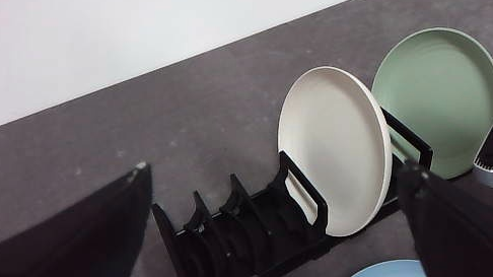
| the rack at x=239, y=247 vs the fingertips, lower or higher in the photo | lower |
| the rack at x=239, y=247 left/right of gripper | left |
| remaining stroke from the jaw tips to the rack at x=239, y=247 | 33.0 centimetres |
